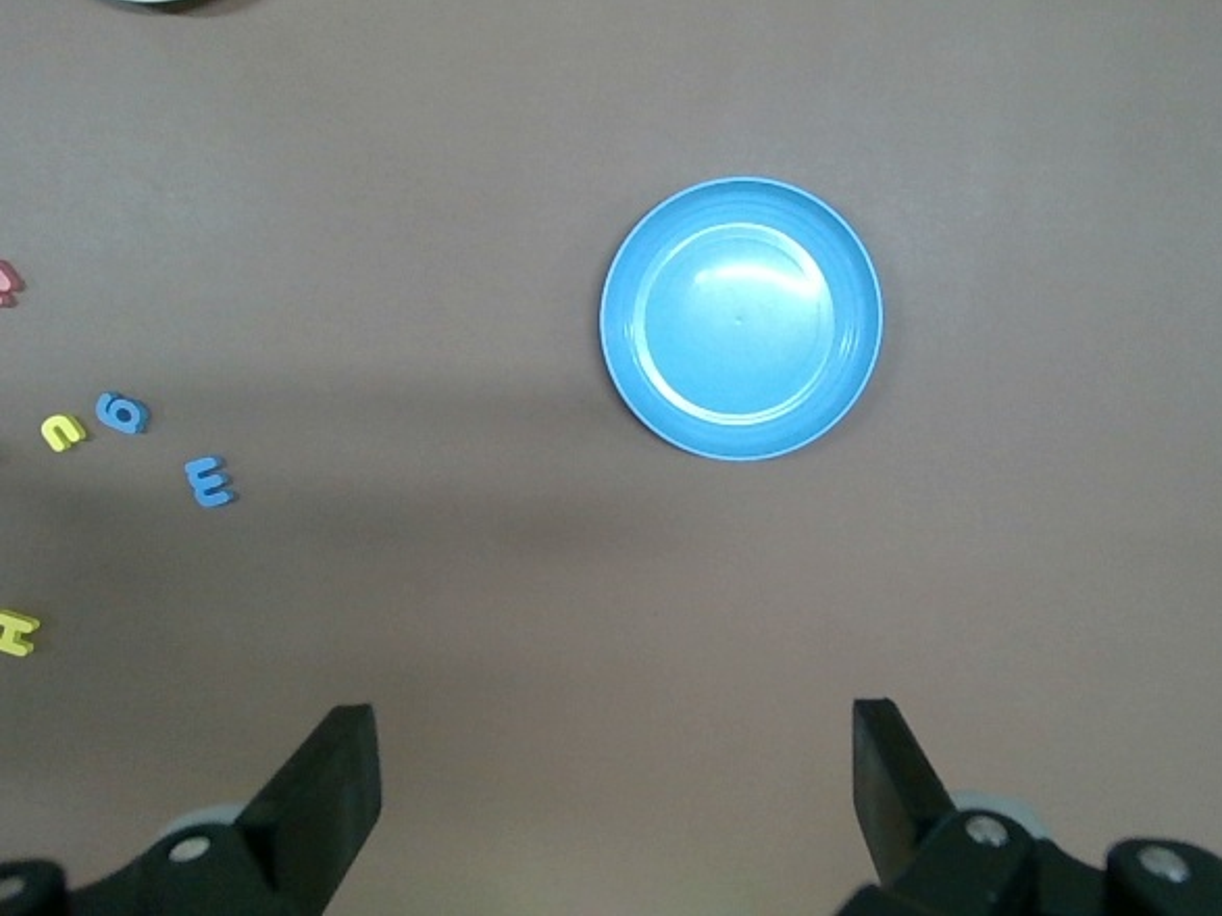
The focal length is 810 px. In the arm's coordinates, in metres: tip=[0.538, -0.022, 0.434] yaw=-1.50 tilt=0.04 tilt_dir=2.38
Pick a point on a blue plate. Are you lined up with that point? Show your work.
Blue plate: pixel (742, 307)
Spot straight below the gripper: (666, 419)
Error right in the image ≈ 0.055 m
Error up in the image ≈ 0.080 m
Image right, in the arm's axes = (cos(yaw), sin(yaw)) = (cos(-1.50), sin(-1.50)) = (0.071, -0.997)
Image up, in the arm's axes = (-sin(yaw), cos(yaw)) = (0.997, 0.071)
Move = error right * image right + error up * image up = 0.055 * (0.071, -0.997) + 0.080 * (0.997, 0.071) = (0.084, -0.049) m
Target = tip + move = (0.538, -0.022) + (0.084, -0.049) = (0.622, -0.071) m
Length of the move = sqrt(0.084^2 + (-0.049)^2) = 0.097 m
Lined up (within 0.02 m)? 0.097 >= 0.02, so no
